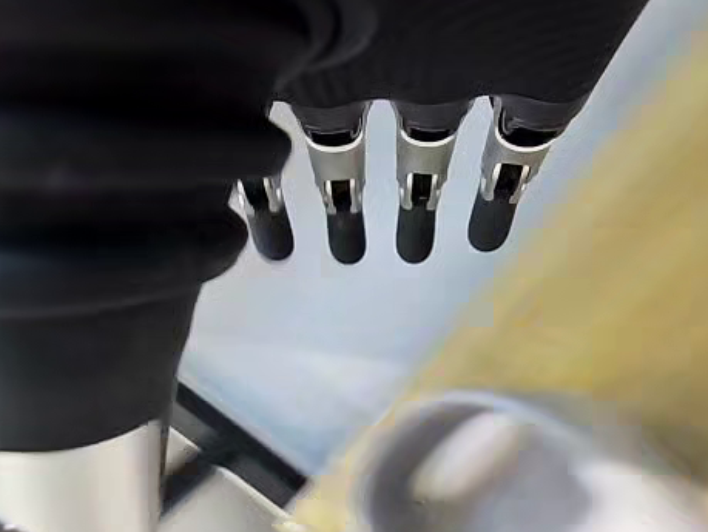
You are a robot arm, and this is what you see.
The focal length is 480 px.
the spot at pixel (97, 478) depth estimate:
8.4 cm
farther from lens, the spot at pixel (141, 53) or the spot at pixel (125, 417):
the spot at pixel (125, 417)
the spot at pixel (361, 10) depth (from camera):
6.3 cm
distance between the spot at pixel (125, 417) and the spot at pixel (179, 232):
3.8 cm
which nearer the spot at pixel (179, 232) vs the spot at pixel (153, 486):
the spot at pixel (179, 232)
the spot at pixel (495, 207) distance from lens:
16.2 cm
